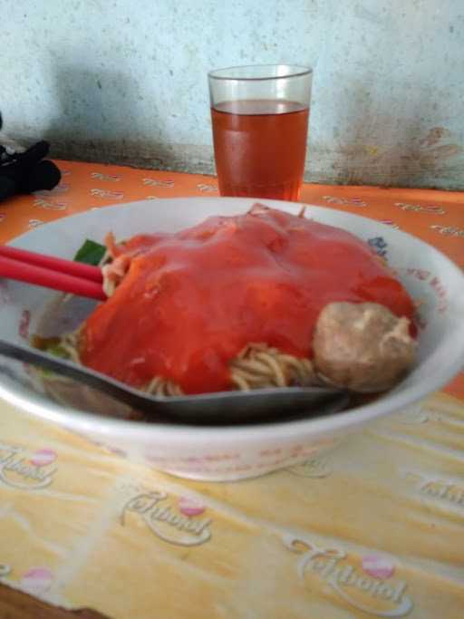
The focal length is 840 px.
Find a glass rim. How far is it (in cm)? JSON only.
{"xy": [239, 78], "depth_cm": 58.3}
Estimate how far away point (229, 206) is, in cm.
49.9
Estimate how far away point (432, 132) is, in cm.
66.1
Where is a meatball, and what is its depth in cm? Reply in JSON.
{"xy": [362, 346], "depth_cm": 35.1}
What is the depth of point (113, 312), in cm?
38.5
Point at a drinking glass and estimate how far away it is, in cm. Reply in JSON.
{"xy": [261, 130], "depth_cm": 57.8}
